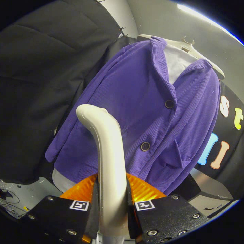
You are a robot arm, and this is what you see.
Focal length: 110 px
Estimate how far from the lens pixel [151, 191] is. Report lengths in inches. 3.4 inches
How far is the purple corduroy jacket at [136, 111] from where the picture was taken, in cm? 24.2 centimeters
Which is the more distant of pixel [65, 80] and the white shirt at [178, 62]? pixel [65, 80]
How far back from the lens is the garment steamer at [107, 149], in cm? 12.1 centimeters
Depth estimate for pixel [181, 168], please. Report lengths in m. 0.214 meters
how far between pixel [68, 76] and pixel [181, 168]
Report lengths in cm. 82.1 centimeters
